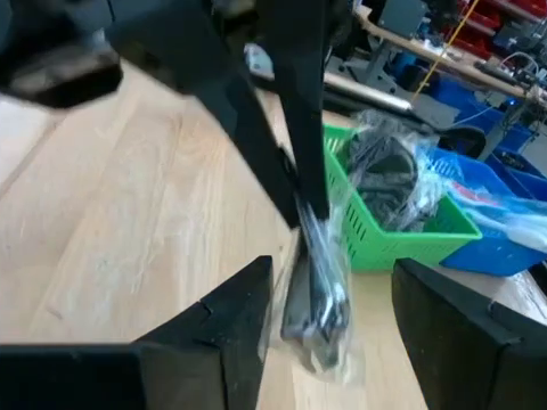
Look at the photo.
1. Find the depth of the point at [94, 261].
231 mm
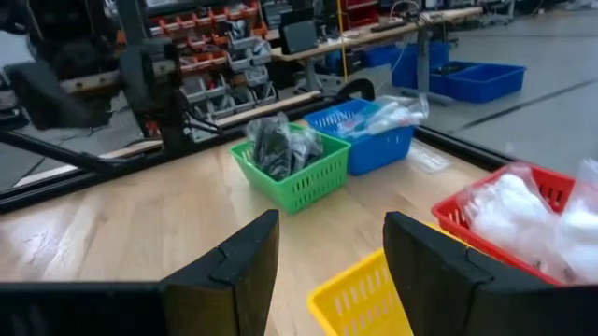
2. Find the depth of the point at [21, 270].
378 mm
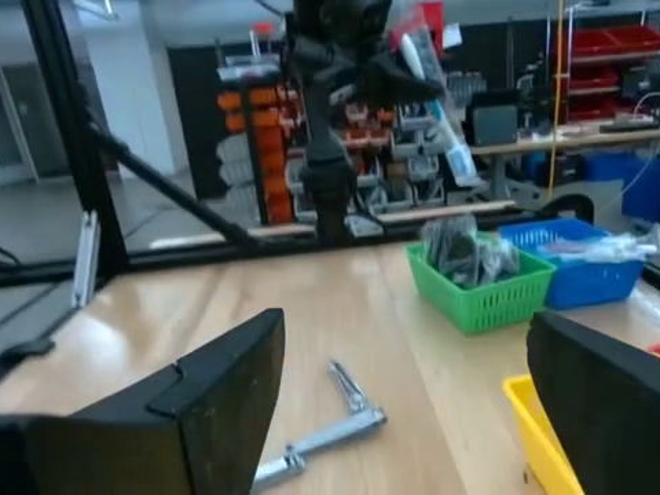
3. Find the depth of the point at [417, 415].
355 mm
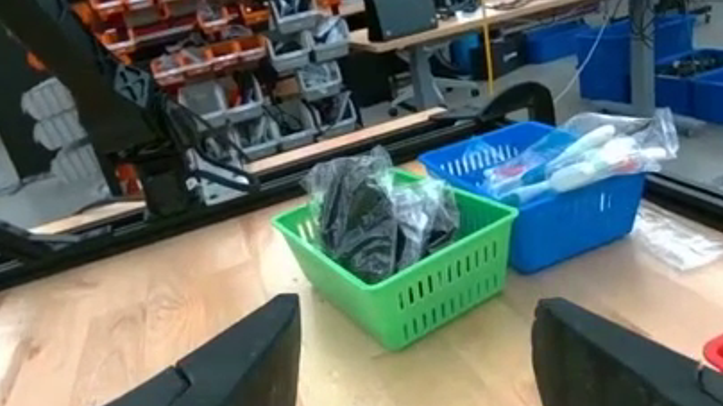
4. Find the depth of the point at [151, 210].
602 mm
